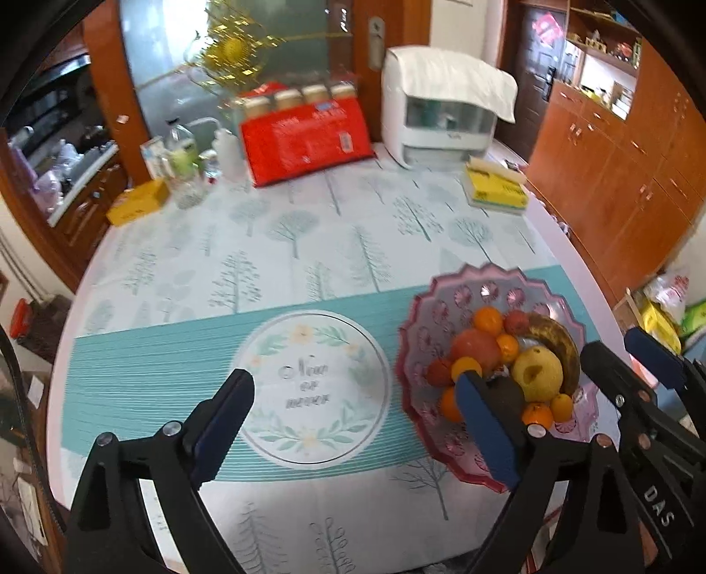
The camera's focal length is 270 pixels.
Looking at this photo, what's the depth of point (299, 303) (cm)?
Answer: about 37.2 centimetres
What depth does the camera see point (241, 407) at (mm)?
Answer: about 98 millimetres
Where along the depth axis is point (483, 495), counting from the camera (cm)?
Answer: about 22.2 centimetres
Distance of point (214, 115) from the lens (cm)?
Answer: about 53.5 centimetres
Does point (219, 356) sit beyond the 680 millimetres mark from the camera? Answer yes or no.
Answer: no
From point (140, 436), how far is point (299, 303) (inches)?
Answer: about 12.1 inches
